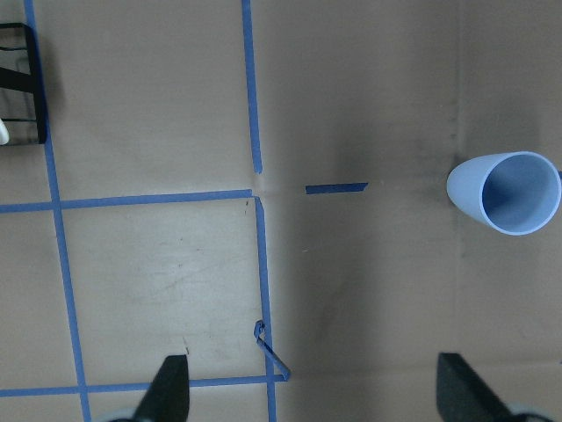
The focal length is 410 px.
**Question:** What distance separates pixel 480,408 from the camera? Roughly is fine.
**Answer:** 11 centimetres

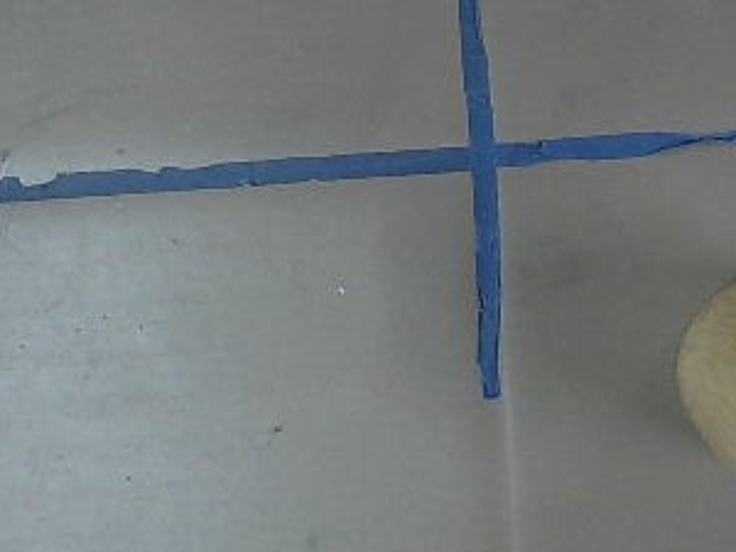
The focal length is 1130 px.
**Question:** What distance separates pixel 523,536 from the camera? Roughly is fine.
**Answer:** 49 centimetres

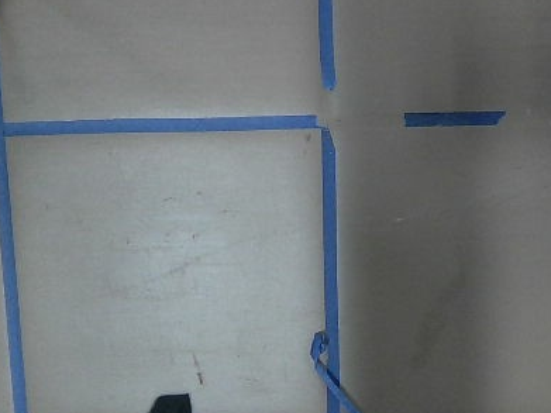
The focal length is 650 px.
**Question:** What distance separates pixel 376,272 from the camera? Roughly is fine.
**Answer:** 49 centimetres

